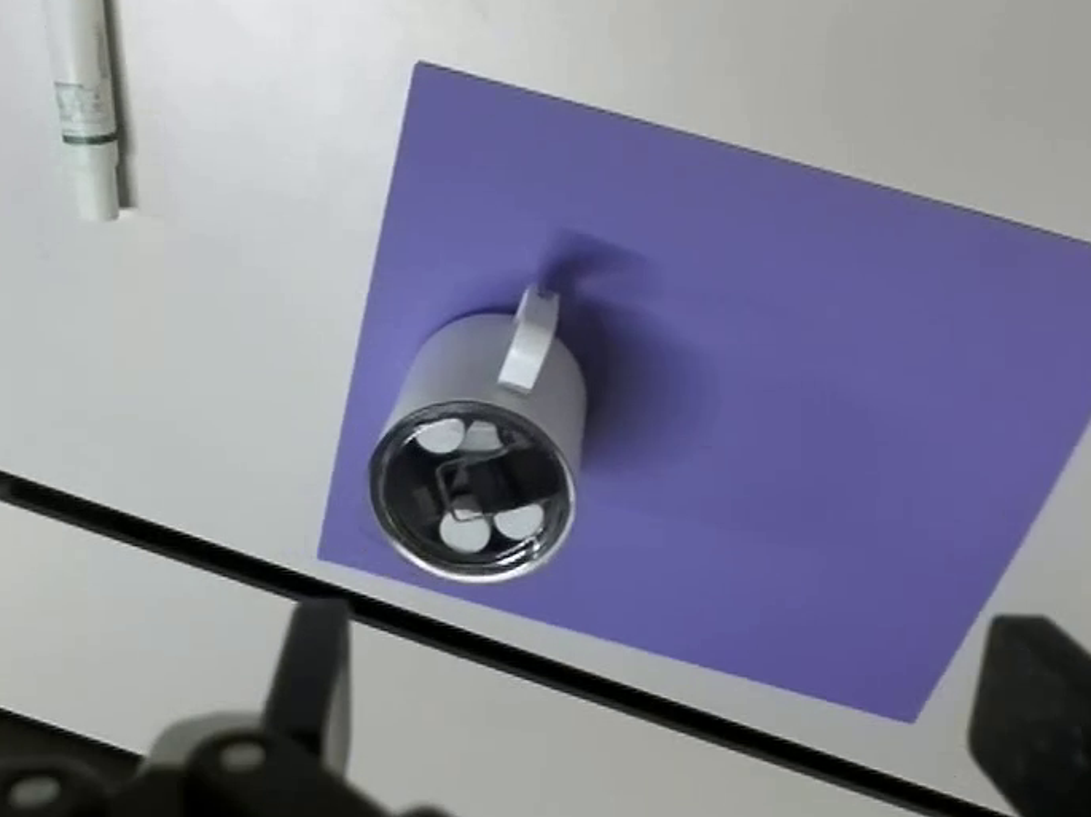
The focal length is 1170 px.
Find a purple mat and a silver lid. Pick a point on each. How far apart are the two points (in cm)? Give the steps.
Purple mat: at (825, 414), depth ~ 53.5 cm
Silver lid: at (470, 492), depth ~ 48.2 cm
Difference in the image plane ~ 16.8 cm
Depth difference = 53.5 - 48.2 = 5.3 cm
Total distance = sqrt(difference in the image plane**2 + depth difference**2) = sqrt(16.8**2 + 5.3**2) = 17.6 cm
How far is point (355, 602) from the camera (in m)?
0.64
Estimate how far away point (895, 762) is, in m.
0.63
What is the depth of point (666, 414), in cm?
54.6
